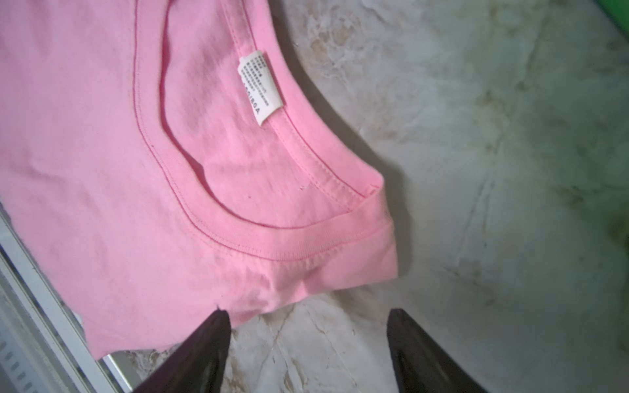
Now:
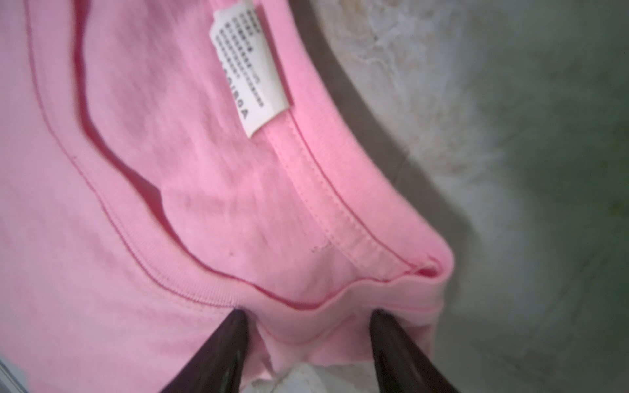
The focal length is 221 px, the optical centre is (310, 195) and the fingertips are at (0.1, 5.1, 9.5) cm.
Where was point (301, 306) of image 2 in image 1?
[294, 228]
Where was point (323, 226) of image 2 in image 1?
[306, 171]
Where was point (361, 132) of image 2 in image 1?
[327, 119]
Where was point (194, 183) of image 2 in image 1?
[225, 158]
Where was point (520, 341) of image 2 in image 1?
[453, 253]
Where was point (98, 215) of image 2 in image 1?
[162, 183]
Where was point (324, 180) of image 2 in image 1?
[305, 145]
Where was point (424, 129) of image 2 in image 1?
[367, 113]
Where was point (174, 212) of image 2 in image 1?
[212, 176]
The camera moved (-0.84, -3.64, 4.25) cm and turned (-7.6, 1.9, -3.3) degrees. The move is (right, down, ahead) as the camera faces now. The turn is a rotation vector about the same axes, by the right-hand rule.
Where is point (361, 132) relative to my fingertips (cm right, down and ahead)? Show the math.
Match in image 1: (327, 119)
Lens distortion: small, but non-square pixels can throw off triangulation
Depth ≈ 8.0 cm
Right of the camera ≈ 1.9 cm
Down from the camera ≈ -2.1 cm
Offset = (right, down, depth) - fingertips = (1.9, -2.1, 8.0) - (0.1, 5.1, 9.5) = (1.8, -7.2, -1.5) cm
Would closing now pinch that exact spot? no
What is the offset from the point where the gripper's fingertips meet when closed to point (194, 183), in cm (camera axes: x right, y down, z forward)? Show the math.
Match in image 1: (225, 158)
Lens distortion: small
Corrected for the turn = (225, 158) rotated by (7.6, -1.9, 3.3) degrees = (217, 121)
Shift in y = 121 - 183 = -62 px
Pixels from centre = 121 - 195 = -74 px
Depth = (focal length * move down - pixels from centre * move ahead) / shift = (221 * (-3.64) - (-74) * 4.25) / (-62) = (-804.44 - (-314.5)) / (-62) = -489.94 / (-62) = 7.9 cm
Right of the camera = (x - centre x) * depth / focal length = (194 - 310) * 7.9 / 221 = -4.1 cm
Down from the camera = (y - centre y) * depth / focal length = (183 - 195) * 7.9 / 221 = -0.4 cm
Offset = (right, down, depth) - fingertips = (-4.1, -0.4, 7.9) - (0.1, 5.1, 9.5) = (-4.2, -5.5, -1.6) cm
Would closing now pinch that exact spot? no
